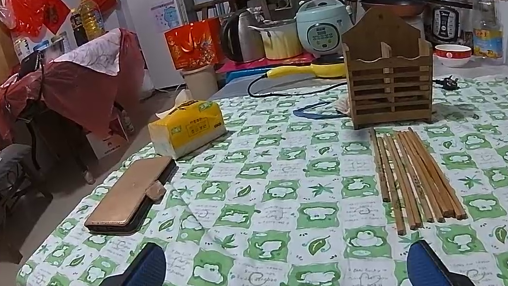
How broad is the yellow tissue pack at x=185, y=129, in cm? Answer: Best guess: 8.3 cm.
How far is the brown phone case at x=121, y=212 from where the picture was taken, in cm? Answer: The camera is 33.7 cm from the brown phone case at x=121, y=212.
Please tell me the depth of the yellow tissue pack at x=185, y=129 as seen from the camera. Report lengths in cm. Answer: About 48.4 cm from the camera.
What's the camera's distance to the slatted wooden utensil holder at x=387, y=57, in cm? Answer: It's roughly 43.2 cm from the lens.
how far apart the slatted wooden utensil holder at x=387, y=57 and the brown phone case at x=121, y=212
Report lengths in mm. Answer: The distance is about 447 mm.
